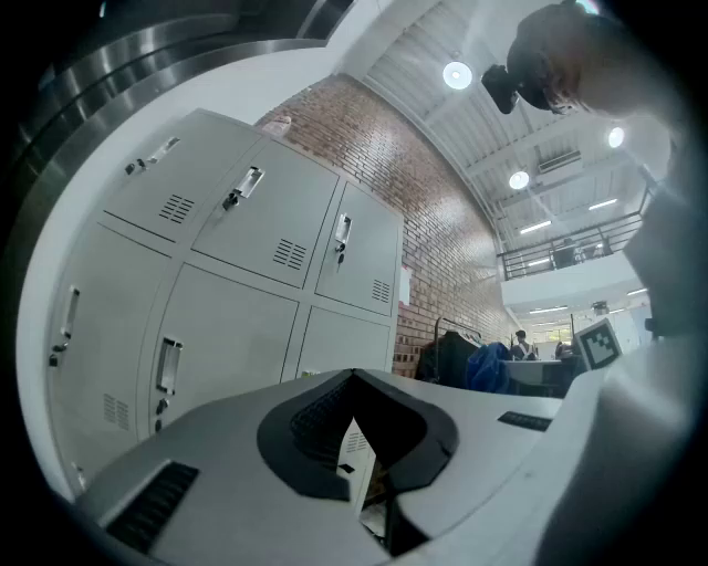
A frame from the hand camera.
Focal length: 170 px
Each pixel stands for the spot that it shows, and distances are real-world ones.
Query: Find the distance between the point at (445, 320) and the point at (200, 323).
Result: About 127.2 cm.
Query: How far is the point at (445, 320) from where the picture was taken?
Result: Estimated at 109.0 cm.
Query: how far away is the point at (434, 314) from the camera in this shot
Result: It's about 141.0 cm away.
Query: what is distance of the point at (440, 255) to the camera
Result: Around 170.1 cm.
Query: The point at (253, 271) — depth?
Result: Close to 32.5 cm.
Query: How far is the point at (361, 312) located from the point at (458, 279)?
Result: Somewhere around 190.7 cm.
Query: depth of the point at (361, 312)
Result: It's 45.9 cm away.
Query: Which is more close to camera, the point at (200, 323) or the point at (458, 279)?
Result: The point at (200, 323), by the look of it.
